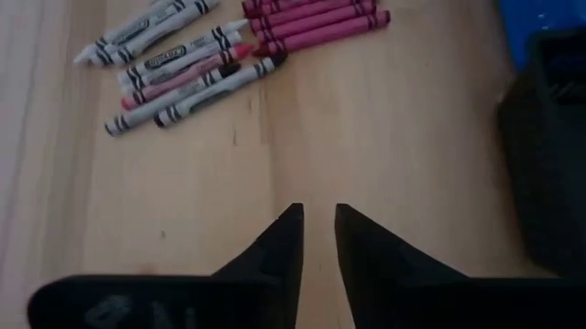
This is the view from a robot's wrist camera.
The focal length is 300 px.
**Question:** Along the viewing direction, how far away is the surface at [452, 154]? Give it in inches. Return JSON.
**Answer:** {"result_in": 7}

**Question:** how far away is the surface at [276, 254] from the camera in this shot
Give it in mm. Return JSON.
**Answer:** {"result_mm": 66}

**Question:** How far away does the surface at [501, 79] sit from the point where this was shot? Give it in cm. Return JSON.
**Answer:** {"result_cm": 18}

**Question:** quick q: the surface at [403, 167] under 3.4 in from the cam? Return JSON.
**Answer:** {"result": false}

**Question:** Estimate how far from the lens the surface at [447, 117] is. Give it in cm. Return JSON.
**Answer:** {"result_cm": 17}

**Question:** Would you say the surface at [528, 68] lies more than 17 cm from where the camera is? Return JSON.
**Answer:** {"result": false}

